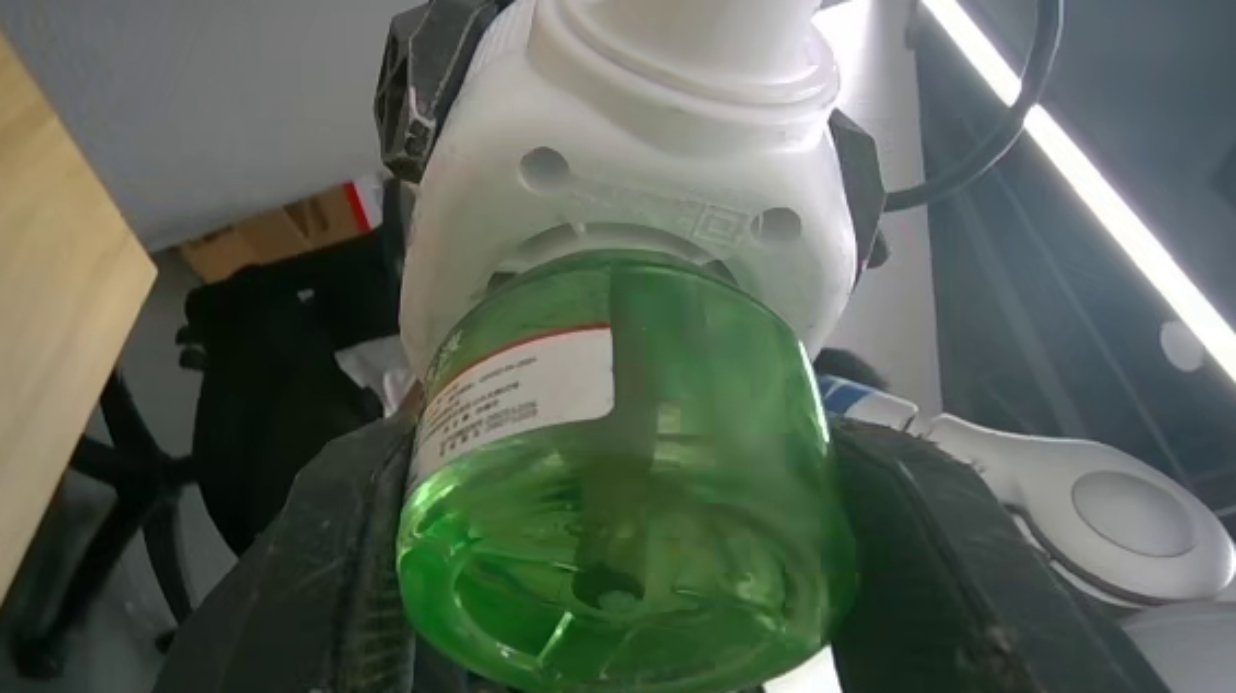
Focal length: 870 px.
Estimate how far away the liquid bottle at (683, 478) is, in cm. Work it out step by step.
Real span: about 3.8 cm
Edges: (410, 478), (834, 478)
Span in the image = 834 - 410 = 424 px
Depth = focal length * real span / span in the image = 870 * 3.8 / 424 = 7.8 cm
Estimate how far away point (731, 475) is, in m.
0.071
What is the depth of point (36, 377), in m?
0.376
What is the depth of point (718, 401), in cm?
7.6
